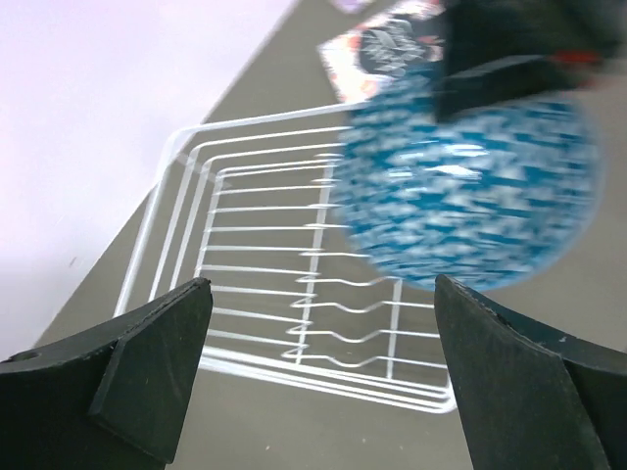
Q1. depth of pixel column 601, row 158
(A) 134mm
(B) 409mm
(C) 195mm
(D) 282mm
A1. B

Q2. What's the distance between pixel column 129, row 427 and pixel column 57, row 435?
A2. 24mm

Q3. Measure how far pixel column 601, row 158 and pixel column 455, row 212 are from each other.
(A) 469mm
(B) 301mm
A3. B

